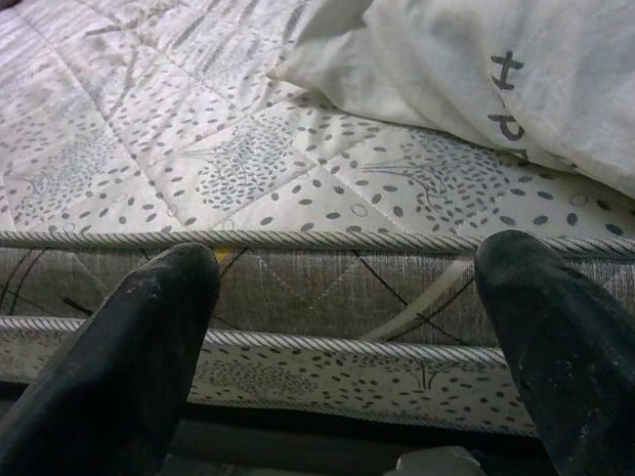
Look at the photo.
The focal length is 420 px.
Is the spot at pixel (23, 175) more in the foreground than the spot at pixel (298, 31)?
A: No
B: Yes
B
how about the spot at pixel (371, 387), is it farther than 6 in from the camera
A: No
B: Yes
B
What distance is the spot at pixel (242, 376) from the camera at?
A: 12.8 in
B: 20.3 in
A
